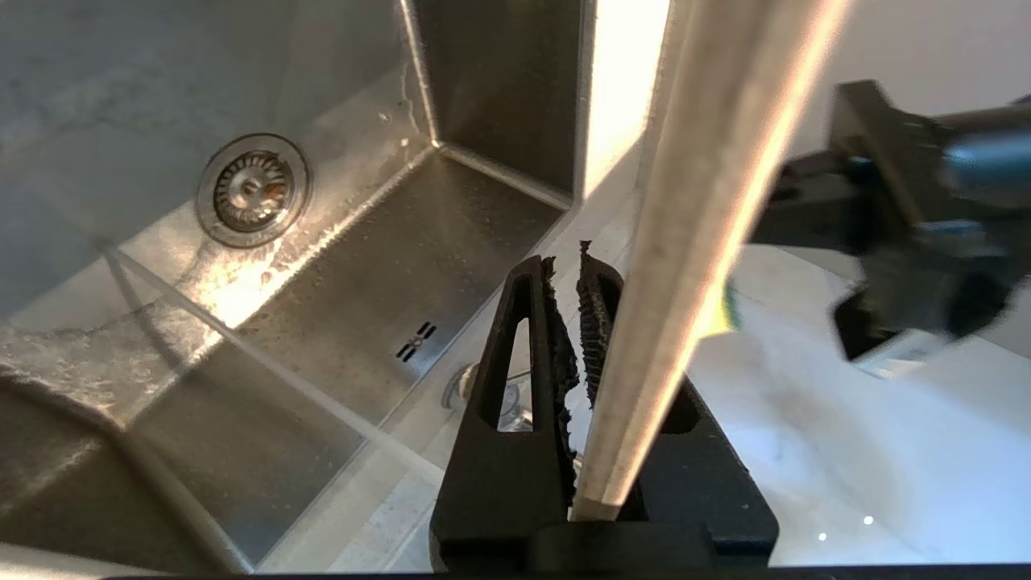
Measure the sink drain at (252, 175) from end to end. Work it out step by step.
Physical size ≈ 11.0 cm
Edges: (252, 134), (252, 246)
Apparent size = 246 − 134 = 112 px
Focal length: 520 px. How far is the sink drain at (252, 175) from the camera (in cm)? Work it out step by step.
Distance from the camera = focal length × physical size ÷ apparent size = 520 × 11.0 ÷ 112 = 51.1 cm
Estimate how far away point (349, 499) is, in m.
0.47
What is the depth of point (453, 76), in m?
0.58
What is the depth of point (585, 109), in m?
0.51
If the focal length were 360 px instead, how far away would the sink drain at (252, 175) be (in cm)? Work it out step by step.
Distance from the camera = focal length × physical size ÷ apparent size = 360 × 11.0 ÷ 112 = 35.4 cm
